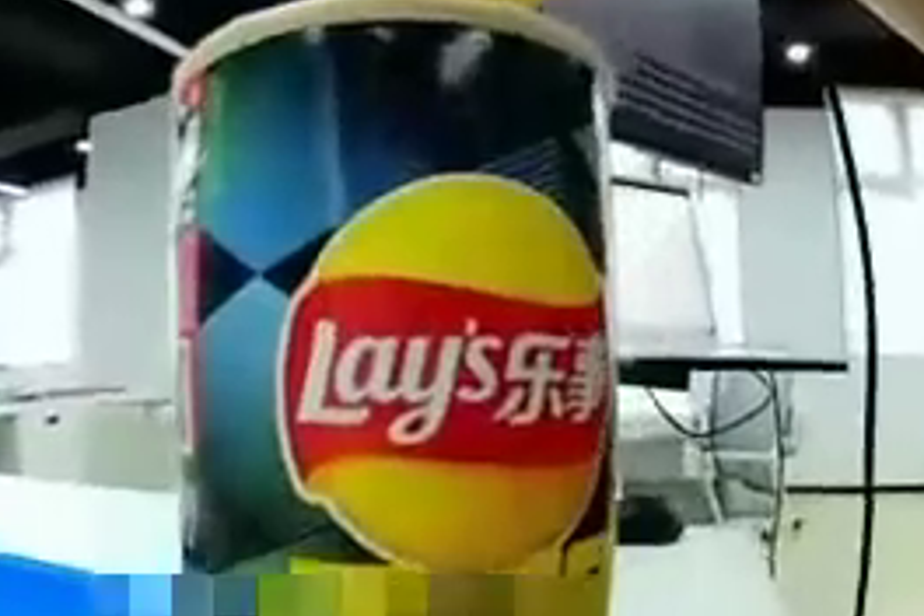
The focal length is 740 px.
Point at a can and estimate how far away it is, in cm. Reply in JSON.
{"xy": [393, 155], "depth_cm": 8.1}
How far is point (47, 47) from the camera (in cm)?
354.8
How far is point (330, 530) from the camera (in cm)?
8.6
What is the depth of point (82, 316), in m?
4.518
